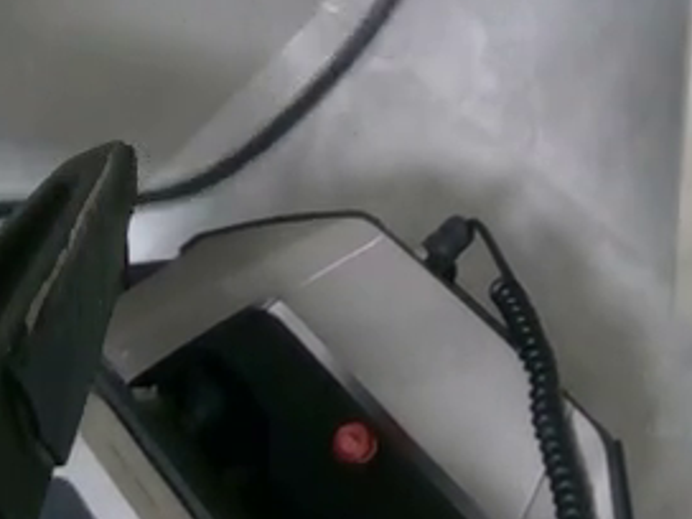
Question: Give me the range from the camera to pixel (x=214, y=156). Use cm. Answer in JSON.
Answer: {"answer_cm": 98.0}

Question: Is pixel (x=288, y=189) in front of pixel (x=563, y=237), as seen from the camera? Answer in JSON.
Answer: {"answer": false}

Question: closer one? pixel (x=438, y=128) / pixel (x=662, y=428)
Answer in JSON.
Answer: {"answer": "pixel (x=662, y=428)"}

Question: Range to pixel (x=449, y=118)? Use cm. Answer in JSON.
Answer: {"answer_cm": 89.9}

